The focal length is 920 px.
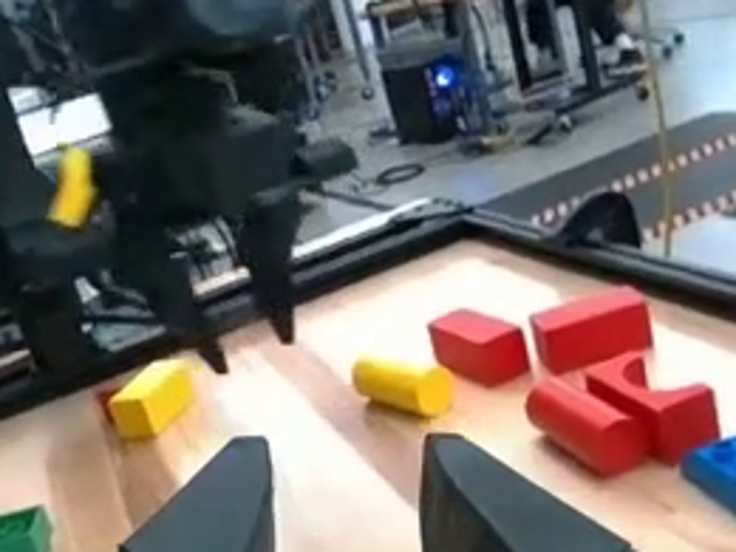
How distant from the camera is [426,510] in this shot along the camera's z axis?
9.9 cm

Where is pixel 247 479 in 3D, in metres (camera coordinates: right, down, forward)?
(-0.012, 0.020, 0.089)

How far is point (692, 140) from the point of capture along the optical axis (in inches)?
172.83

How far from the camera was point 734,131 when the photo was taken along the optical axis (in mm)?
4351

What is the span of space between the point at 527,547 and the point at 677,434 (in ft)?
1.238

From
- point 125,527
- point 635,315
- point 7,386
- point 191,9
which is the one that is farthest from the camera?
point 7,386

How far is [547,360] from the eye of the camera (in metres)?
0.548

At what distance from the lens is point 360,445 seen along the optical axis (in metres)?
0.522

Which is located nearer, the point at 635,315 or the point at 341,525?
the point at 341,525

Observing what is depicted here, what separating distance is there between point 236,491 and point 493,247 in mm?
728

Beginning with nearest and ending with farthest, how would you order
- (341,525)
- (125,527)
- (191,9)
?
1. (191,9)
2. (341,525)
3. (125,527)

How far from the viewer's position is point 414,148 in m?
5.742

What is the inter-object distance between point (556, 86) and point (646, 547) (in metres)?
5.432

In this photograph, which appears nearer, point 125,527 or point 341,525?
point 341,525

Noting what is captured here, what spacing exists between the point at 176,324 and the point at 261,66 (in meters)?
0.147

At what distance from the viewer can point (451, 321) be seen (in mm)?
586

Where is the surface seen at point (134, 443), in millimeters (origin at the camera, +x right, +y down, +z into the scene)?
(-159, 114, 603)

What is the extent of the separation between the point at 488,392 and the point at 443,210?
1.110 feet

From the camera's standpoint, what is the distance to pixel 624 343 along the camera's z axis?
548 mm

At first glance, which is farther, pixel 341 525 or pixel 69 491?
pixel 69 491

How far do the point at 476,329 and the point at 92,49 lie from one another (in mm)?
276

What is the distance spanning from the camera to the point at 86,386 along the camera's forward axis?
0.736 meters

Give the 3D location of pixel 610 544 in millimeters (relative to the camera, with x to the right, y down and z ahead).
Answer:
(20, 22, 77)
